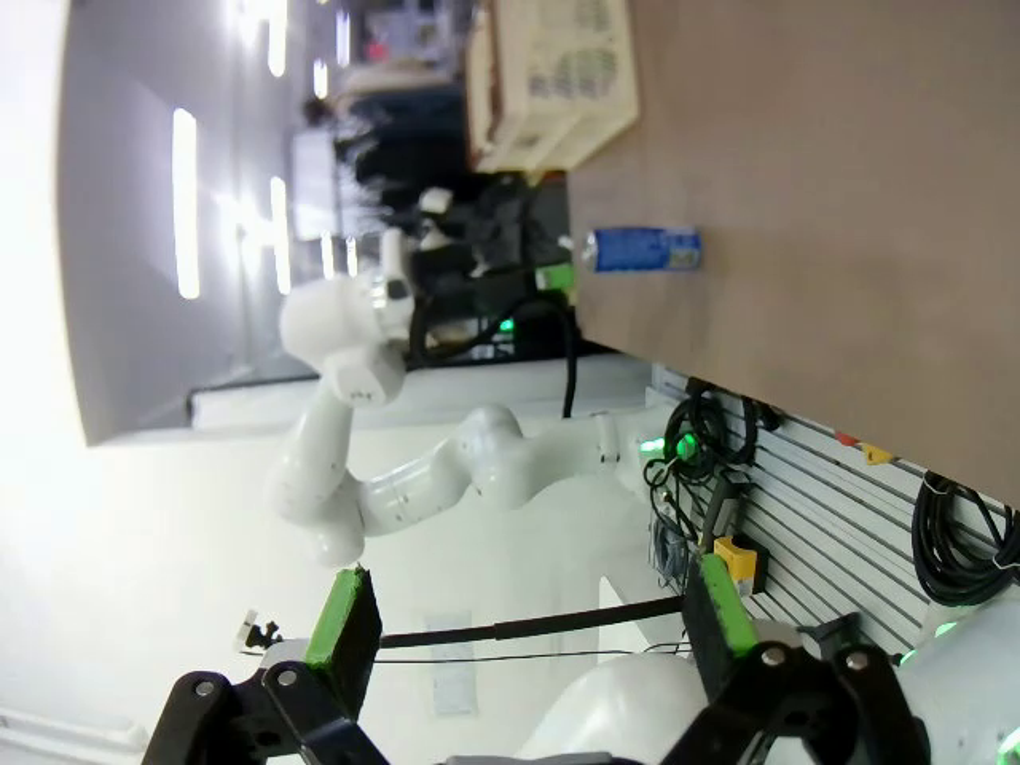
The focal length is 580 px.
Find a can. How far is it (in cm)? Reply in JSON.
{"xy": [641, 249], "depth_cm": 60.7}
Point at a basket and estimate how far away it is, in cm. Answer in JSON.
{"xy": [558, 72], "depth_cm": 69.4}
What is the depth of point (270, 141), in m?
2.65
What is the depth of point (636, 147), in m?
0.77
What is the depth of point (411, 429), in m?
1.79
